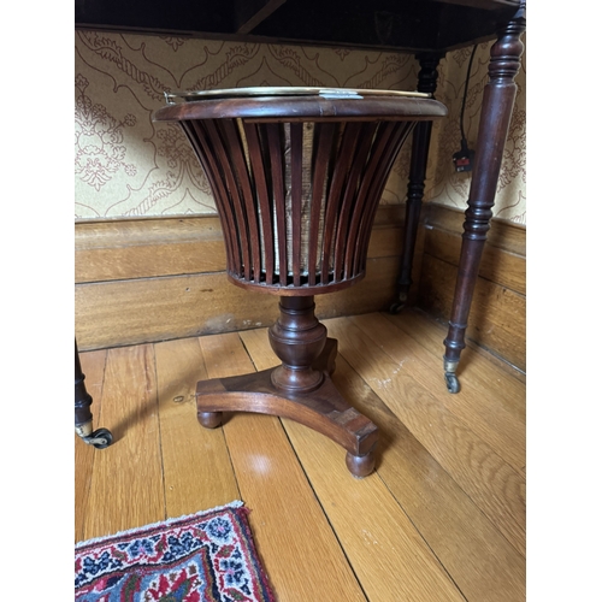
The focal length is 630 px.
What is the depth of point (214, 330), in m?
1.413
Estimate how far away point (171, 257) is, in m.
1.331
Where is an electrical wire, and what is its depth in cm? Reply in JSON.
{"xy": [465, 95], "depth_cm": 132.2}
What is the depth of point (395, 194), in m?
1.469
